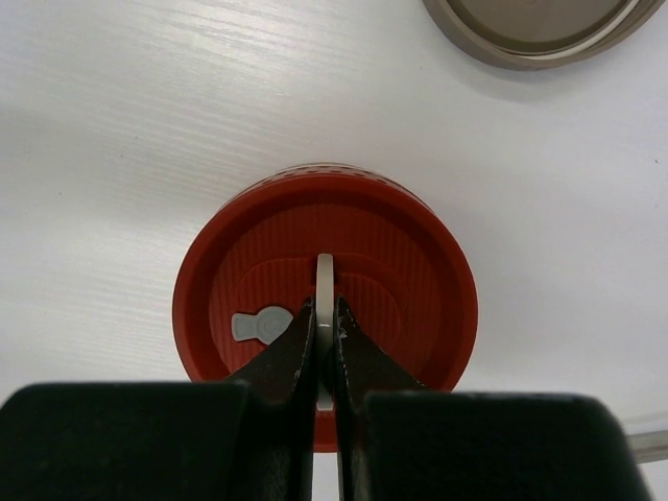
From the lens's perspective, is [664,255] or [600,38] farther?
[664,255]

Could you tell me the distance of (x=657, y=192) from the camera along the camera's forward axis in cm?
20.8

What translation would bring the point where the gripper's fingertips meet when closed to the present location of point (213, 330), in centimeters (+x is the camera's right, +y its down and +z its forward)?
(-4.1, 0.8, 0.3)

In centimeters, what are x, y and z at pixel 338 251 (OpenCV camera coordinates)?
(0.2, -0.1, 14.4)

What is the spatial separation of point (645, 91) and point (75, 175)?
0.903 ft

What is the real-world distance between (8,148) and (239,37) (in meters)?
0.120

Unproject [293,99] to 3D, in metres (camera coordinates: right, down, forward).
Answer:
(-0.018, -0.071, 0.188)

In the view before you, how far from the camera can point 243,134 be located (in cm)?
19.1

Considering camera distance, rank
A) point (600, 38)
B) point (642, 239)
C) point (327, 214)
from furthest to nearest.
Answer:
point (642, 239), point (600, 38), point (327, 214)

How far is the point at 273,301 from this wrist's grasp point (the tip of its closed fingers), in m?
0.018

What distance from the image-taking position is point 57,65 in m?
0.179

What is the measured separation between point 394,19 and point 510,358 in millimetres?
187

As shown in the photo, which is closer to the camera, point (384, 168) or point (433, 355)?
point (433, 355)

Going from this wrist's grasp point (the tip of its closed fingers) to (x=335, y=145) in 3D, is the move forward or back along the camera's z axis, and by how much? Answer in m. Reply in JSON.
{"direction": "forward", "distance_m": 0.046}

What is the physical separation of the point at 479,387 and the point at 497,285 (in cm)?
6.3

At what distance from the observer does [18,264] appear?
204mm

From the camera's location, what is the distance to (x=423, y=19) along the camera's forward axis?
181 mm

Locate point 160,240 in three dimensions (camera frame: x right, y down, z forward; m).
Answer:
(-0.087, -0.007, 0.204)

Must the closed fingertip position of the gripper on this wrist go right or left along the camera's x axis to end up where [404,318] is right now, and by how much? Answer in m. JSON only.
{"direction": "right", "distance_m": 0.029}

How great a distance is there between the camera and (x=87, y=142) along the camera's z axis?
0.620 feet

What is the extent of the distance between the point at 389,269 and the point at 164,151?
122 millimetres

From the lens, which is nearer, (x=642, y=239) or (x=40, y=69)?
(x=40, y=69)

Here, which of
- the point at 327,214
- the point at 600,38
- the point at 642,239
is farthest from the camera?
the point at 642,239

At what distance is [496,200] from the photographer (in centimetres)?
20.5

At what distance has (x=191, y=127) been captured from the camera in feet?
0.621

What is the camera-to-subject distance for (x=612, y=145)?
20.0cm

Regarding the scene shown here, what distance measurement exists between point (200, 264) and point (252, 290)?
2.0 cm
